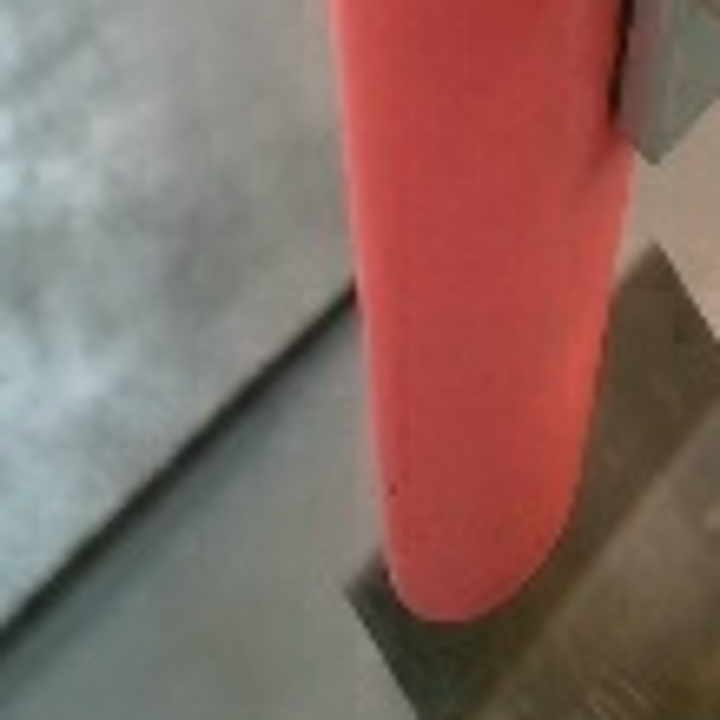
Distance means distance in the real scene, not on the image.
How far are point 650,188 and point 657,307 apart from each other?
0.093 m

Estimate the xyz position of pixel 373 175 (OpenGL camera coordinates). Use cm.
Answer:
(0.2, 2.0, -15.0)

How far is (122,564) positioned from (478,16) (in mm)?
279

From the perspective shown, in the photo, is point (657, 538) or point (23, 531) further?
point (23, 531)

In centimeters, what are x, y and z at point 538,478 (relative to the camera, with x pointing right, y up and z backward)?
(3.4, -1.6, -19.4)

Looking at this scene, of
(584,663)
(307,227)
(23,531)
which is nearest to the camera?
(584,663)

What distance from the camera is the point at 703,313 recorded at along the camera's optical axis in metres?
0.305

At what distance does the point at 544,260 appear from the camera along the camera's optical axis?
0.509 feet

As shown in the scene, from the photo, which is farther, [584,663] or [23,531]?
[23,531]

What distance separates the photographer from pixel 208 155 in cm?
40.6

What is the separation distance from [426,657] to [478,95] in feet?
0.537

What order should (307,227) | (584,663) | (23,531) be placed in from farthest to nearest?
(307,227), (23,531), (584,663)

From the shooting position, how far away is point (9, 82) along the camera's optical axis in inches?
15.77

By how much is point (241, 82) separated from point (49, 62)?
0.071m

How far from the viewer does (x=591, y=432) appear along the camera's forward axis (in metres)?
0.291

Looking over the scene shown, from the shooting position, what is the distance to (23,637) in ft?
1.218

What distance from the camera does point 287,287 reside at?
1.313 ft

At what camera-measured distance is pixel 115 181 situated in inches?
15.68

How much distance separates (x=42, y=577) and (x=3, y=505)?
0.023m

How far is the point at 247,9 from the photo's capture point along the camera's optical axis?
1.379ft

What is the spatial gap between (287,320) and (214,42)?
91 millimetres

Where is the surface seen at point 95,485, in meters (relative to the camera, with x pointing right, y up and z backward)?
(-0.089, -0.031, -0.377)

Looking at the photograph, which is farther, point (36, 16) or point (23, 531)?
point (36, 16)
